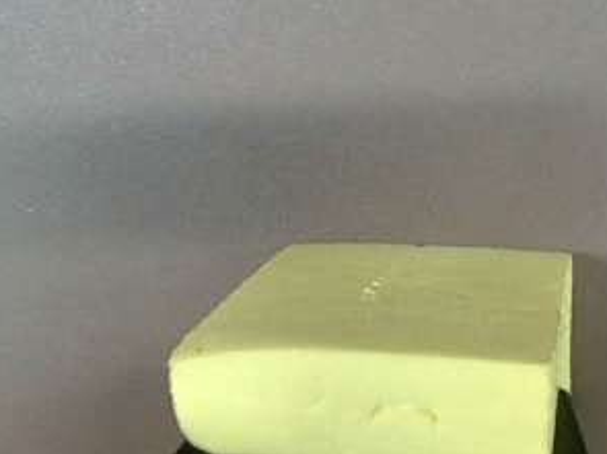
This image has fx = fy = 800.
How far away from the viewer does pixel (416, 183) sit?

Seen from the camera, pixel (416, 183) lies at a depth of 171 millimeters.

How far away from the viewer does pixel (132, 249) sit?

Seen from the camera, pixel (132, 249) lies at a depth of 201 millimeters.

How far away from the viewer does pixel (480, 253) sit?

Seen from the camera, pixel (480, 253) lies at a depth of 166 millimeters.

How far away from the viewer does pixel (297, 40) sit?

Seen from the camera, pixel (297, 40) lies at a depth of 172 millimeters.

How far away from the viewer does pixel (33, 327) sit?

Seen from the camera, pixel (33, 327) lies at a depth of 217 millimeters.

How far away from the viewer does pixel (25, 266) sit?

Seen from the camera, pixel (25, 266) lies at a depth of 213 millimeters.

